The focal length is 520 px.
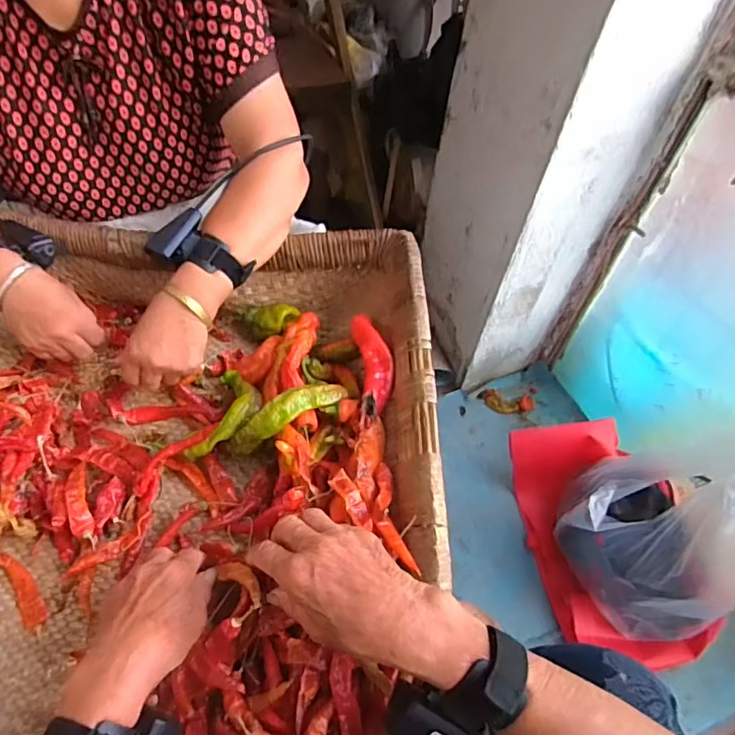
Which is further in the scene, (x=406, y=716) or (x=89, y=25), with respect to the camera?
(x=89, y=25)

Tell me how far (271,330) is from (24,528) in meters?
0.346

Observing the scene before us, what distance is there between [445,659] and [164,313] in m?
0.424

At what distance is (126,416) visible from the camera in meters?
0.545

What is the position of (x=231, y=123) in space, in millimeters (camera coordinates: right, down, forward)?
(-161, -273, 623)

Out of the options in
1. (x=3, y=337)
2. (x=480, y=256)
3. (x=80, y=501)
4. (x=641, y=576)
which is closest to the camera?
(x=80, y=501)

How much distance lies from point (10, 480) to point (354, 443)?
1.103ft

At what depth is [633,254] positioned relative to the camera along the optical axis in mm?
970

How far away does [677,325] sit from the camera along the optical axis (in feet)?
2.975

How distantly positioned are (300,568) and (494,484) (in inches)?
29.06

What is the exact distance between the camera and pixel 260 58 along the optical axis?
0.616 meters

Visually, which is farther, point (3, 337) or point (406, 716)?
point (3, 337)

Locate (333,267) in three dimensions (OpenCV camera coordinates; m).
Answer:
(-0.046, -0.116, 0.657)

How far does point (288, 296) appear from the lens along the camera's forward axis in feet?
2.230

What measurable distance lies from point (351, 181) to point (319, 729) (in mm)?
1252

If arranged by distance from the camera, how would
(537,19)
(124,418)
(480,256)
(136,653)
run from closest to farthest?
(136,653) → (124,418) → (537,19) → (480,256)

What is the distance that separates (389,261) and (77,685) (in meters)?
0.507

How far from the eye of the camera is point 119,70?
61.8 centimetres

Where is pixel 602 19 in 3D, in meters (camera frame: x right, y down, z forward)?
(0.263, -0.391, 0.690)

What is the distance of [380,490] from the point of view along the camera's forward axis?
0.454 m

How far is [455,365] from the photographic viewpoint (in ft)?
3.741

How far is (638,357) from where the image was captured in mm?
980

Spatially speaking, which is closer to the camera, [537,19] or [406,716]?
[406,716]
